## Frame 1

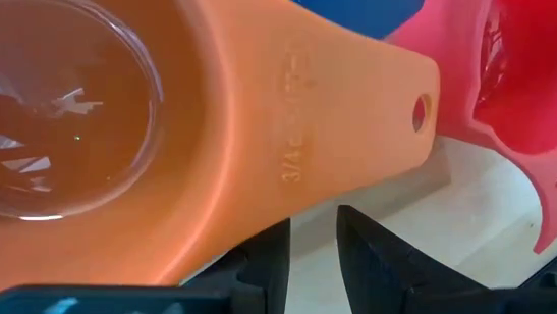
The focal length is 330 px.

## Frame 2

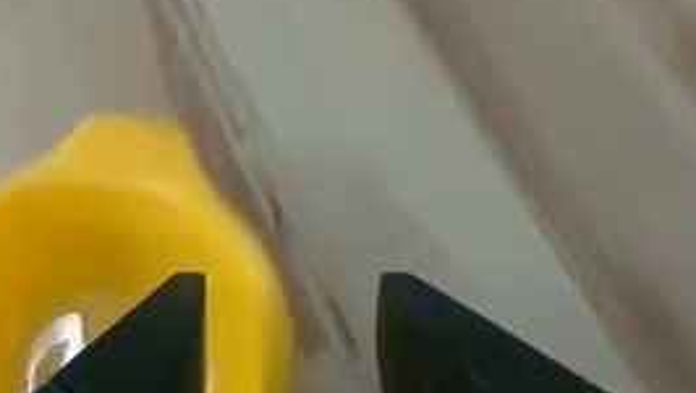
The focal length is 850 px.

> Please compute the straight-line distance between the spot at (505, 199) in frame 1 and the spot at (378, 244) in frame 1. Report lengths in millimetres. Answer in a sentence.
In the real scene, the spot at (505, 199) in frame 1 and the spot at (378, 244) in frame 1 are separated by 148mm, point to point.
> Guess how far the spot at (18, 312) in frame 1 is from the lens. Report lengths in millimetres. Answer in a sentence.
The spot at (18, 312) in frame 1 has a depth from the camera of 36mm.
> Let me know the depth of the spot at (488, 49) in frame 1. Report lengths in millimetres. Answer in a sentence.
The range from the camera to the spot at (488, 49) in frame 1 is 144mm.
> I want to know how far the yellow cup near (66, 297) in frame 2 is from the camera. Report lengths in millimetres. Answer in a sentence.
From where the picture was taken, the yellow cup near (66, 297) in frame 2 is about 128mm away.
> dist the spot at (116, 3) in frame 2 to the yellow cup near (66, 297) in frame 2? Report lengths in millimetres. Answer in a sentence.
The distance of the spot at (116, 3) in frame 2 from the yellow cup near (66, 297) in frame 2 is about 63mm.
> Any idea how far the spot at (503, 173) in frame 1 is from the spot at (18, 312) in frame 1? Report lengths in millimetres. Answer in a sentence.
Measured in 3D, the distance from the spot at (503, 173) in frame 1 to the spot at (18, 312) in frame 1 is 206mm.
